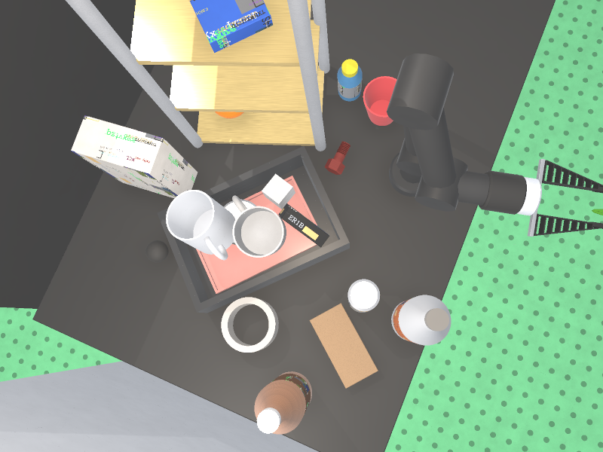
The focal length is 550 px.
Q: Find how much deeper the bottle at pixel x=350, y=80 is than the box at pixel x=231, y=19 in this image. Answer in cm. A rough figure will do.
A: about 29 cm
Q: Relative to the camera, is the surface at x=502, y=158 farther off than the mug at pixel x=197, y=218? Answer yes or no.
A: yes
Q: How much extra distance from the camera does the surface at x=420, y=366 have compared with the surface at x=326, y=347 (cm)? A rough figure will do.
A: about 85 cm
Q: How far does the cube at pixel x=278, y=191 lie from the point of view of this shot (cm)? A rough figure will do.
A: about 100 cm
Q: What's the range from the camera to the surface at x=521, y=274 (cm)? A rough figure will do.
A: about 187 cm
